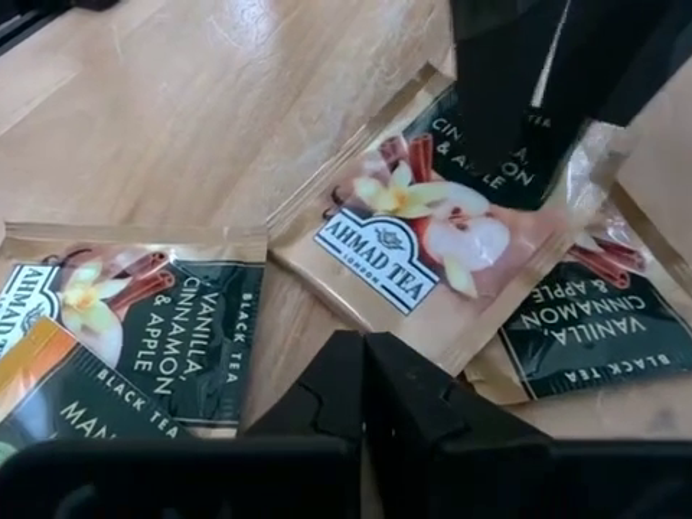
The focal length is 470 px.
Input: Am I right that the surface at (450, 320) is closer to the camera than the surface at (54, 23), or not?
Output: yes
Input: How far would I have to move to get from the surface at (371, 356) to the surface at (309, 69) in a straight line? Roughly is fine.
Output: around 4 inches
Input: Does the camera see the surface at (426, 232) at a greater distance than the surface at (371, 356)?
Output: yes
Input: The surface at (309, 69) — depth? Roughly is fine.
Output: around 6 inches
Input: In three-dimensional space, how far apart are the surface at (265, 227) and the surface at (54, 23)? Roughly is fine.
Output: around 5 inches
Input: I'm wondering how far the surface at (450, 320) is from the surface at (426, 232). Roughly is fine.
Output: around 1 inch
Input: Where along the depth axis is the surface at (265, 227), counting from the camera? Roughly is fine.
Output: around 5 inches
